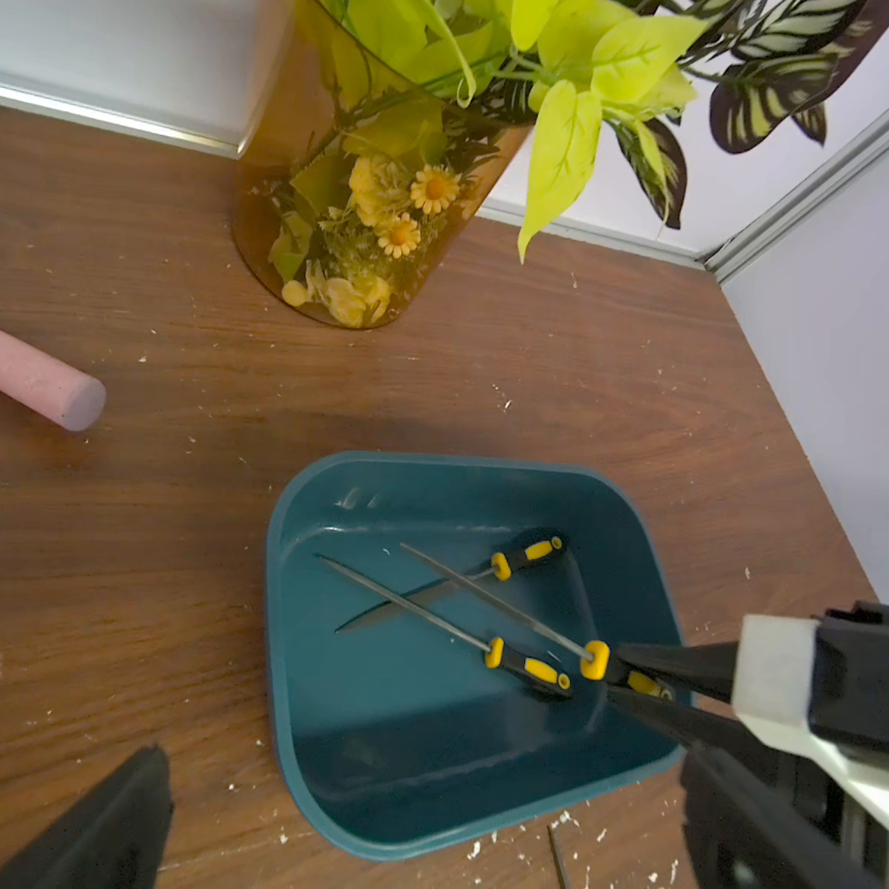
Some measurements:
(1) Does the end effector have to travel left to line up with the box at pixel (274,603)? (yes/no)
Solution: yes
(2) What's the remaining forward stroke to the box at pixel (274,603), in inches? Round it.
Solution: 4
